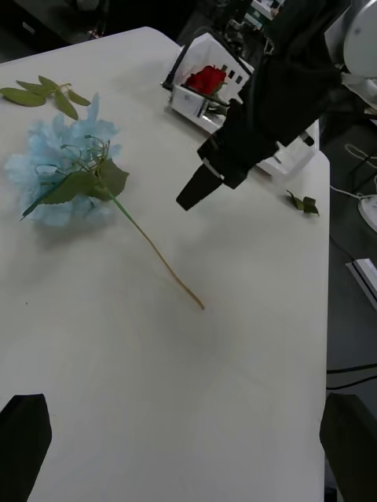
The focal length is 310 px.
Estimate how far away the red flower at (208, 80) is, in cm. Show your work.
Actual span ≈ 7.6 cm
Edge pixels: (195, 73), (221, 87)
Span in pixels = √((221 - 195)² + (87 - 73)²) = 30 px
Depth = focal length · actual span / span in pixels = 310 · 7.6 / 30 = 78.5 cm
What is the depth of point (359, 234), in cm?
259.4
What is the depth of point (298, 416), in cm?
40.5
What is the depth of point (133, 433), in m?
0.306
